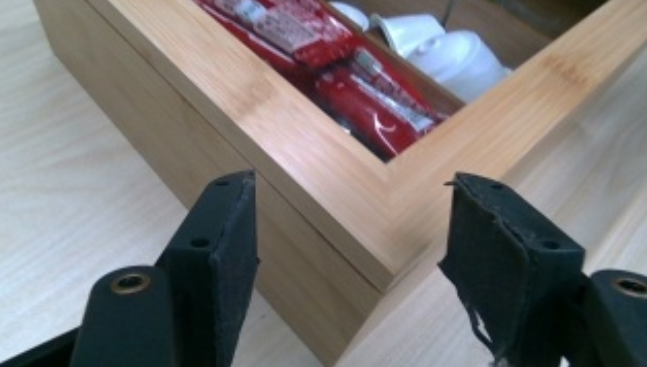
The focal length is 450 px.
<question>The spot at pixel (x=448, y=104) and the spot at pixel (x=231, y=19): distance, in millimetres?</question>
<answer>Approx. 90 millimetres</answer>
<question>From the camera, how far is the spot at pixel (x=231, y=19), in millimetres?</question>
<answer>Approx. 177 millimetres</answer>
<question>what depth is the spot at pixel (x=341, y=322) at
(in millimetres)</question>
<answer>Approx. 141 millimetres</answer>
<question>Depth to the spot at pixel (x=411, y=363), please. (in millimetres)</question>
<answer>Approx. 180 millimetres</answer>
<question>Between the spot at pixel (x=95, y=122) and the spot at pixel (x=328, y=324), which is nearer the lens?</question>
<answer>The spot at pixel (x=328, y=324)</answer>
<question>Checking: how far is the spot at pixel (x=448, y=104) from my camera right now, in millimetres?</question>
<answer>Approx. 166 millimetres</answer>
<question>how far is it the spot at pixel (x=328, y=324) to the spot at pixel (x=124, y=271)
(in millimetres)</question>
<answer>Approx. 91 millimetres</answer>
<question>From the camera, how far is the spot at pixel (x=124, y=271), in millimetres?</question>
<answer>Approx. 70 millimetres</answer>
